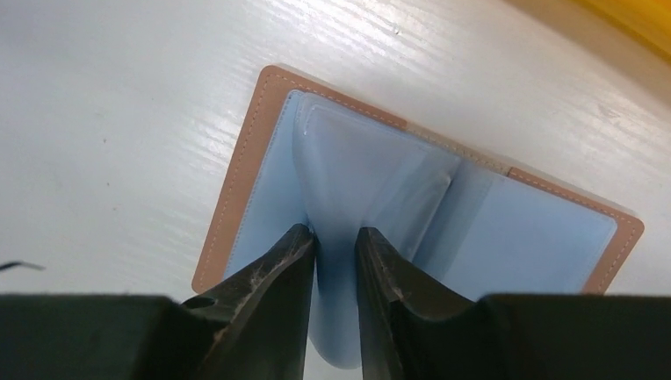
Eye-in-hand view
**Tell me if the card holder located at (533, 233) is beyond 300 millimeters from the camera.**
no

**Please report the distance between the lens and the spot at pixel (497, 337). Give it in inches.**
1.3 inches

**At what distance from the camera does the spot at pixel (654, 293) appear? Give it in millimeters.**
156 millimeters

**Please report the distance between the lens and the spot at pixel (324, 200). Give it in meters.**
0.145 meters

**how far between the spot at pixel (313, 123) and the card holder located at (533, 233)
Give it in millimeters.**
99 millimeters

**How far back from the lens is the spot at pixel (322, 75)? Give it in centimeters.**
14.5 centimeters

